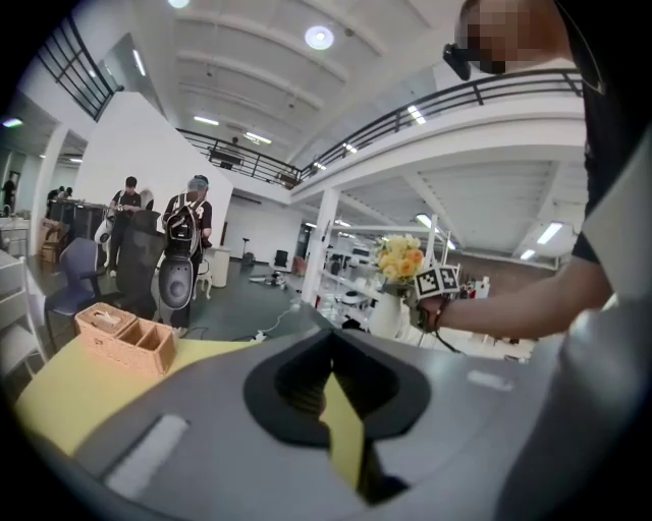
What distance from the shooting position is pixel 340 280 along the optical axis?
239.1cm

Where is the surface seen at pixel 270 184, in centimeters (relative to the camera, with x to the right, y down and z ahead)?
(-178.2, -220.5, 441.0)

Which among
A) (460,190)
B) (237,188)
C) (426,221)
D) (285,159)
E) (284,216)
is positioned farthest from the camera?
(285,159)

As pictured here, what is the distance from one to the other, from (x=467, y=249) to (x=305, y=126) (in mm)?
8376

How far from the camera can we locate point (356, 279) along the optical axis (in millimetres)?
2211

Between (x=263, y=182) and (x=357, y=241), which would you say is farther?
(x=263, y=182)

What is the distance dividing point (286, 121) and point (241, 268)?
20.390 ft

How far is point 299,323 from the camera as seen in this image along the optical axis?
219.1cm

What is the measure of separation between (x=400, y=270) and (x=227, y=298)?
276.3cm

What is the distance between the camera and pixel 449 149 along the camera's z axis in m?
1.144

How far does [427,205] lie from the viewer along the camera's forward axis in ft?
9.953

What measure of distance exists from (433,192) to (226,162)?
547.5 cm

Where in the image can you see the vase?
(386, 316)

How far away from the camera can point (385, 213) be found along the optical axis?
4418mm

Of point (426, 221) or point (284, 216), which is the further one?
point (284, 216)

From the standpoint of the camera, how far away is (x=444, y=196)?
2437mm

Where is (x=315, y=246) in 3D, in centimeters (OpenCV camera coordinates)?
(-24.0, -16.0, 305.5)

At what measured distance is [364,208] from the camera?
412.9cm
